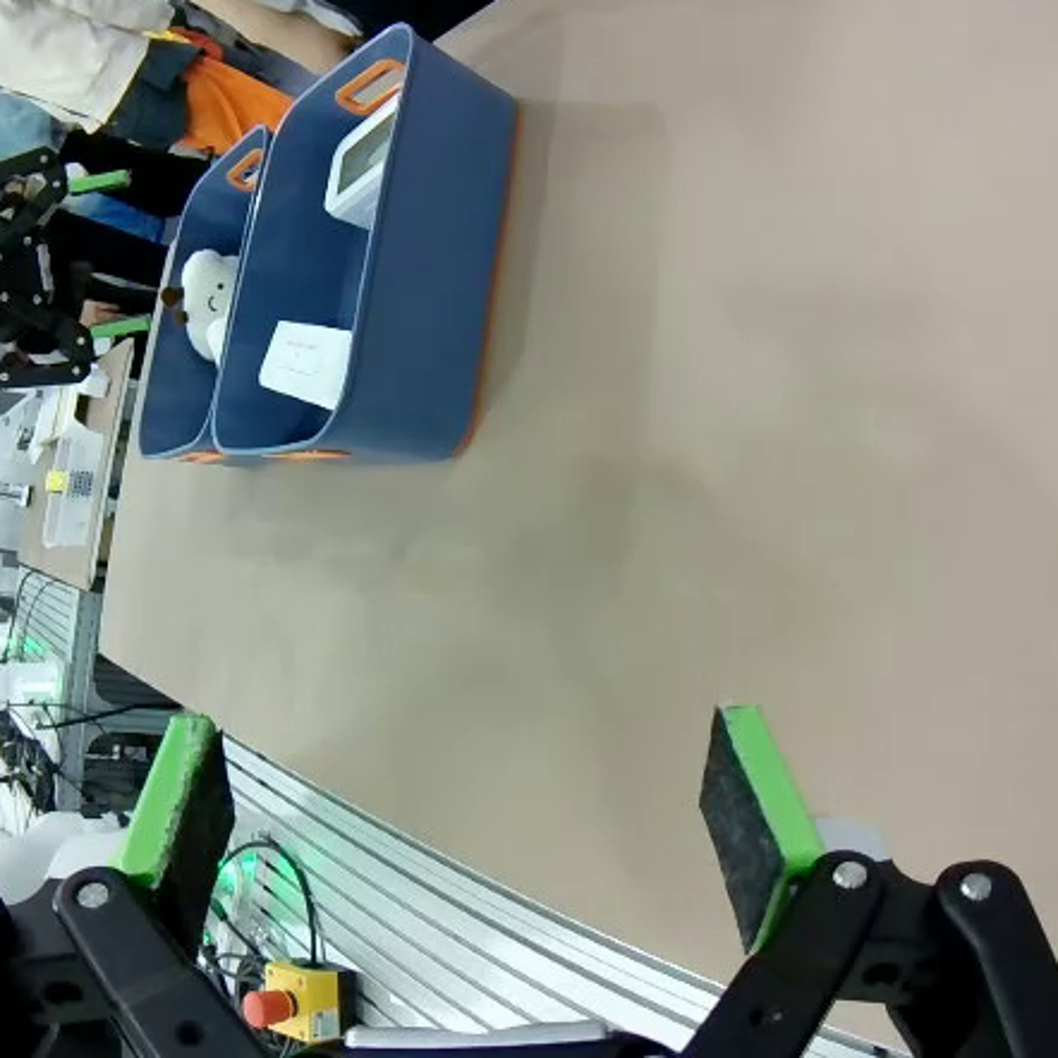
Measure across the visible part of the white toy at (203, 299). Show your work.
Real span ≈ 9.3 cm
Edges: (193, 349), (213, 253)
Span in the image = √((213 − 193)² + (349 − 253)²) = 98 px
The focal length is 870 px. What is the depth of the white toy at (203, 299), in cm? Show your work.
Distance = focal length × real span / span in the image = 870 × 9.3 / 98 = 82.6 cm
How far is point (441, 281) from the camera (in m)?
0.500
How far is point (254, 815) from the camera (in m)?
0.966
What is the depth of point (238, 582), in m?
0.775
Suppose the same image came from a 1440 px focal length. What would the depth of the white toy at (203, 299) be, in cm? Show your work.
Distance = focal length × real span / span in the image = 1440 × 9.3 / 98 = 136.7 cm
